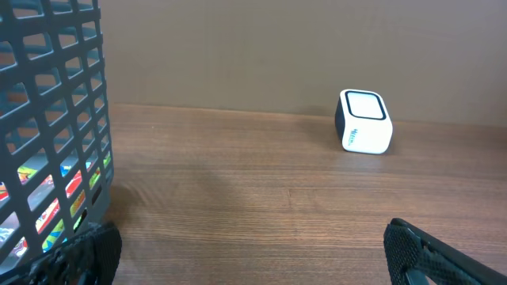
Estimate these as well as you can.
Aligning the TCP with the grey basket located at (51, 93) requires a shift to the left.
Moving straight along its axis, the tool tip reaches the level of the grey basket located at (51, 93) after 11.4 cm.
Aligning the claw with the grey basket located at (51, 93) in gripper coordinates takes 14.9 cm left and 2.2 cm up.
